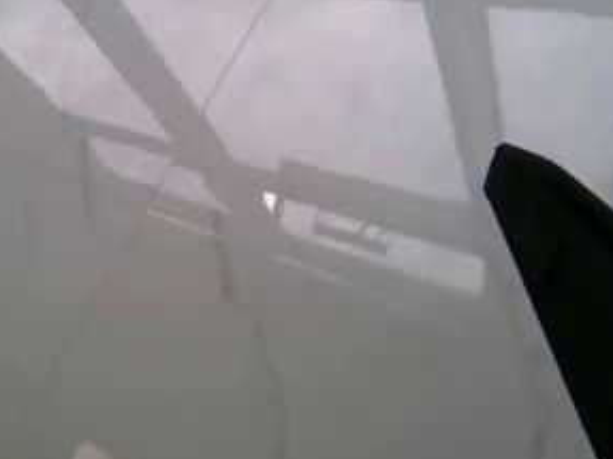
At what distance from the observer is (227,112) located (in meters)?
1.229

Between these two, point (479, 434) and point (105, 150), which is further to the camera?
point (105, 150)

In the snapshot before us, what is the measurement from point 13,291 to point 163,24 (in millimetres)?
632

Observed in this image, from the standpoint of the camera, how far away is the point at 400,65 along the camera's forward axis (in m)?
1.202

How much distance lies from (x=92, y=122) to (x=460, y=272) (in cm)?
74.5

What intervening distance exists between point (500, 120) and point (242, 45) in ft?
1.578

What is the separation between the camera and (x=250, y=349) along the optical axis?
1051 millimetres

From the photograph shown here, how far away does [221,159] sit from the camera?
1184mm

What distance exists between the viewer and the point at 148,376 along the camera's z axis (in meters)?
1.067

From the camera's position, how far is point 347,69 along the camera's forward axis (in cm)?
121.8

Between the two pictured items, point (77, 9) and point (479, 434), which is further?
point (77, 9)

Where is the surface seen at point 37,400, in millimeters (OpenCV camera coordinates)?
(-440, 283, 1089)

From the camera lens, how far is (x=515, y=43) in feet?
3.852

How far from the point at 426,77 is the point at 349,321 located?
428 mm

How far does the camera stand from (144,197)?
119.0cm

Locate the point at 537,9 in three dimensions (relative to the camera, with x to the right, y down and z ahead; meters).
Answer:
(0.361, -0.356, 1.191)

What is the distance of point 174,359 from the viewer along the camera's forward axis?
42.20 inches

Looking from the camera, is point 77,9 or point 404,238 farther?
point 77,9

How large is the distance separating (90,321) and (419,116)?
0.633 m

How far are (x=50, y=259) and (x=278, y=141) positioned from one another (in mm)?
465

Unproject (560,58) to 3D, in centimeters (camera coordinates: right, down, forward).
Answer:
(37.7, -26.3, 114.3)
